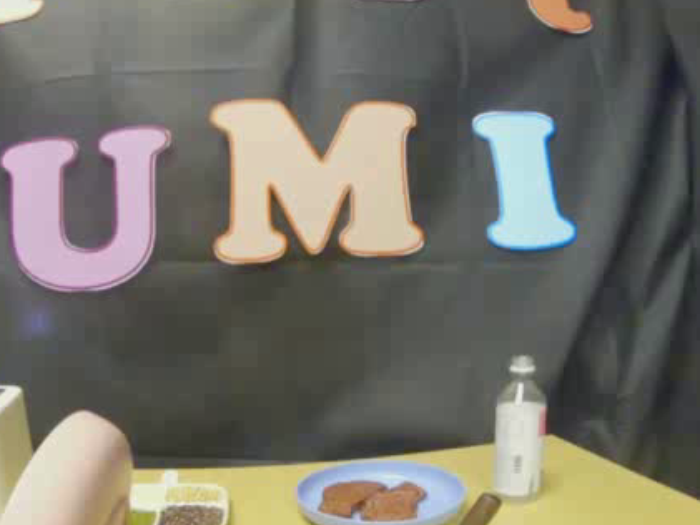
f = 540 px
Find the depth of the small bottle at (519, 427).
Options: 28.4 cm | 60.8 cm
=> 60.8 cm
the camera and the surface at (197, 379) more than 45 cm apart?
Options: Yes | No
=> Yes
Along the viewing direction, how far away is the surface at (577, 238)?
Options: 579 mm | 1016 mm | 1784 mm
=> 1016 mm
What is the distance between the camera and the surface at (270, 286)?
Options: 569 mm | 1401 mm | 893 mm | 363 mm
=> 893 mm
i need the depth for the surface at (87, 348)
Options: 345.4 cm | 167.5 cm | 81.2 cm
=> 81.2 cm
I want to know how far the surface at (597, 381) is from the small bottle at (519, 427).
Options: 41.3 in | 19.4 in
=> 19.4 in
